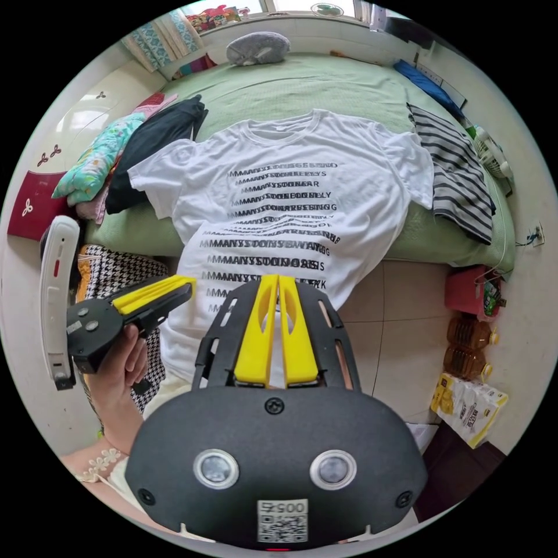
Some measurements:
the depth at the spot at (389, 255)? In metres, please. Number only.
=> 0.347
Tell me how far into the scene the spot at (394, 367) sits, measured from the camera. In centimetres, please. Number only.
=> 67.5
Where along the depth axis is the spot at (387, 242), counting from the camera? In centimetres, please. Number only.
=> 30.9
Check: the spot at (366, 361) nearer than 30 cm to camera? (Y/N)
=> N
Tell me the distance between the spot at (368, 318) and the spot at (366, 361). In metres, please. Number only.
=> 0.228
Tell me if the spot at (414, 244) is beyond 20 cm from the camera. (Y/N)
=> Y
